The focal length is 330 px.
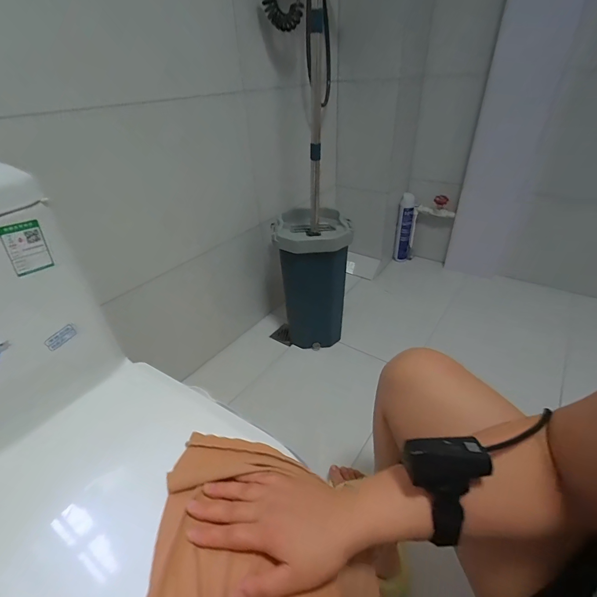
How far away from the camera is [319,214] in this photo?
1205 millimetres

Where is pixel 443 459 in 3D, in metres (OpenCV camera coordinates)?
(0.123, 0.136, 0.283)

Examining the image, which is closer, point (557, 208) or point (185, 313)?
point (557, 208)

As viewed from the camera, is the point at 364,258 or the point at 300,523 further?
the point at 364,258

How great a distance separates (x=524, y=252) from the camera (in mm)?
924

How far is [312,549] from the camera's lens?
0.959 feet

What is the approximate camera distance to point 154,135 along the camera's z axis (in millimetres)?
1107

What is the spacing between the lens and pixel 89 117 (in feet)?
3.53

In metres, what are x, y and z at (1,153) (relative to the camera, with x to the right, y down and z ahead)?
(-0.971, -0.476, 1.092)

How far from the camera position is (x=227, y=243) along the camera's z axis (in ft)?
4.38

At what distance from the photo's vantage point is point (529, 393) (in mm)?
1152

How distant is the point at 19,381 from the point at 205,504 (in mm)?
415

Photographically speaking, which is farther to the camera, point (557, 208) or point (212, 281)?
point (212, 281)

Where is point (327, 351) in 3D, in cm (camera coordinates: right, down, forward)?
(11.3, 20.7, 129.2)

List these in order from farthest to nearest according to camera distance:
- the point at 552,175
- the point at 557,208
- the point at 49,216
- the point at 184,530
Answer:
the point at 49,216, the point at 557,208, the point at 552,175, the point at 184,530

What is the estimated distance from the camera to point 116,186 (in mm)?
1237

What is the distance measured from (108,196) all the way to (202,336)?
25.53 inches

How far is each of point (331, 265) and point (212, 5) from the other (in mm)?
897

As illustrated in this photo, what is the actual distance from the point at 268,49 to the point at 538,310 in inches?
49.93

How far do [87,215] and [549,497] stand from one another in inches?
59.85

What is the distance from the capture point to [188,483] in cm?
36.5

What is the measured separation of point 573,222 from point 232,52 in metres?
1.19

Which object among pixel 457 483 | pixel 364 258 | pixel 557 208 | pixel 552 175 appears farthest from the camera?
pixel 364 258
